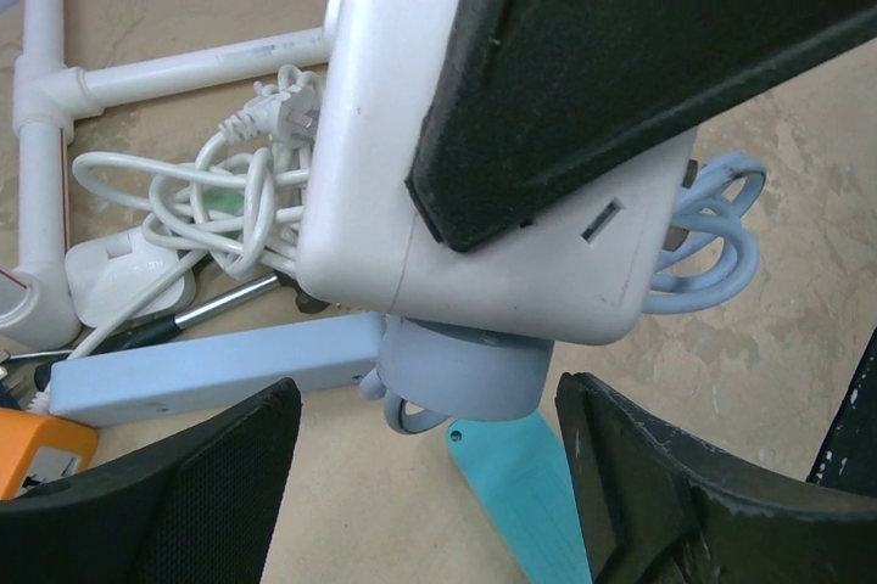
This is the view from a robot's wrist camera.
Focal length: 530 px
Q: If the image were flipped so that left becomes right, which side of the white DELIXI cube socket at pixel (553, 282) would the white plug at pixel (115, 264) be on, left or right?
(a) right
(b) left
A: a
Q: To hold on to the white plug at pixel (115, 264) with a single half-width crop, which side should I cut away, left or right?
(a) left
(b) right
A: b
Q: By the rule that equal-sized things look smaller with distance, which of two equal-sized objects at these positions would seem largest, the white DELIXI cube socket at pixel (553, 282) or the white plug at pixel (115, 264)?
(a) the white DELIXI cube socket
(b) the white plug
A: a
